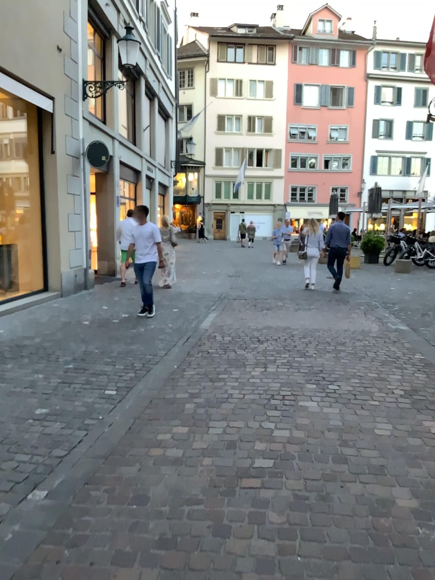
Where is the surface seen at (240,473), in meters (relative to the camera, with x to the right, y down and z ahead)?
(0.13, 1.04, 2.65)

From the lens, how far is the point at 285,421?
339cm

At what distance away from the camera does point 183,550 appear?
2.04 meters

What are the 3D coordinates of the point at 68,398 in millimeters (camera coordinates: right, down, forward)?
(-1179, 914, 3850)

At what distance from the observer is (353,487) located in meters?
2.51

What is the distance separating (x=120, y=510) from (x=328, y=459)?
1215mm

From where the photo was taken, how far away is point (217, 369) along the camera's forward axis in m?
4.69

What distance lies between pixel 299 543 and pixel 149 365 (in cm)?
297

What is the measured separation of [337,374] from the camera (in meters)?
4.48

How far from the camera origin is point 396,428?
3.26 m

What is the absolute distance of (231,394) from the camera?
3.96m

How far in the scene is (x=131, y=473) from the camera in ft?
8.81

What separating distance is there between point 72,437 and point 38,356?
6.60ft

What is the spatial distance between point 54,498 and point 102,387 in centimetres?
170

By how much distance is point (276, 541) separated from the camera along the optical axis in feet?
6.80

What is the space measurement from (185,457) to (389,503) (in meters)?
1.14

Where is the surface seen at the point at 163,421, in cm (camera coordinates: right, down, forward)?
(-38, 97, 343)
